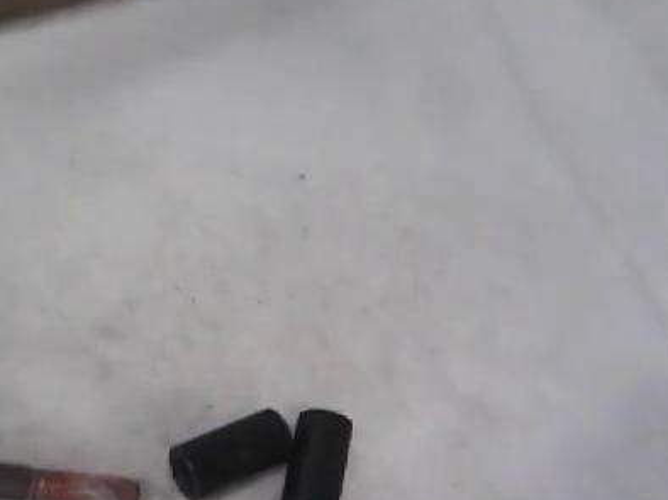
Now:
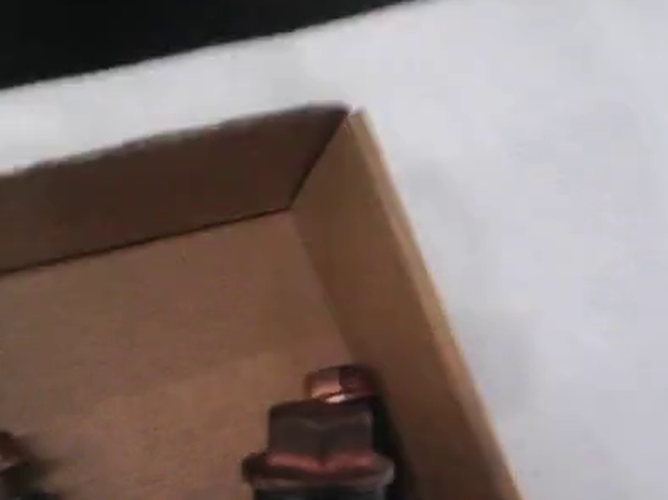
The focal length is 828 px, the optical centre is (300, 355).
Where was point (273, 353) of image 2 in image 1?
out of view
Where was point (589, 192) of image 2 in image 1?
out of view
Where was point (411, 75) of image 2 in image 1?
out of view
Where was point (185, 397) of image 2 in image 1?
out of view
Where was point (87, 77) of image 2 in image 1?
out of view
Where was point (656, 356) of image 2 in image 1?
out of view
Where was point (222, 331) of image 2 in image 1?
out of view
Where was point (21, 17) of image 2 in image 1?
out of view
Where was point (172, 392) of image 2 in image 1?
out of view
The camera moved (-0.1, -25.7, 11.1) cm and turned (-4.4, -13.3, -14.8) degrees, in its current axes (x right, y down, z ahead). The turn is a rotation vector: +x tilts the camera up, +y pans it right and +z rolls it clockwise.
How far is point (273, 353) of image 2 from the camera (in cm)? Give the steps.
In image 1: out of view, so can't triangulate
Estimated depth ≈ 21.2 cm
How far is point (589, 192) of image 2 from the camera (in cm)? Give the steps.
In image 1: out of view, so can't triangulate
Estimated depth ≈ 25.0 cm
